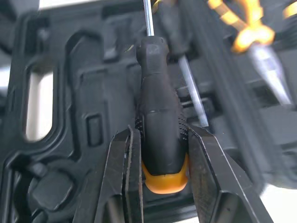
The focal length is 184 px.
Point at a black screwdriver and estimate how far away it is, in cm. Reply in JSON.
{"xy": [160, 126], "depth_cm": 8.6}
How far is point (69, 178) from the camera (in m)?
0.143
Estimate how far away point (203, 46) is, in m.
0.175
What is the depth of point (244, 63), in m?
0.168
